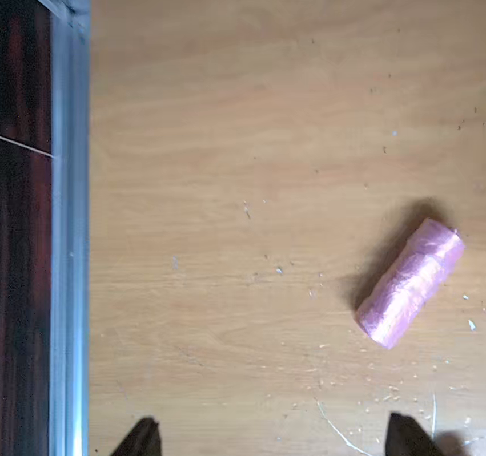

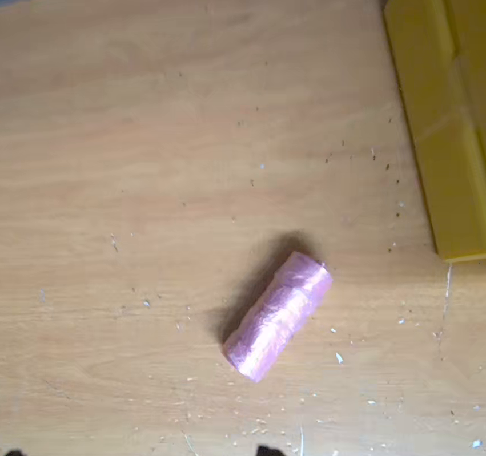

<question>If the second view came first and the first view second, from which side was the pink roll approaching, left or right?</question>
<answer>Left</answer>
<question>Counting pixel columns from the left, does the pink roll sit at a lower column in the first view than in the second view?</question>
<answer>No</answer>
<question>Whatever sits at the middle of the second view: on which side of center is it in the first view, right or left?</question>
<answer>Right</answer>
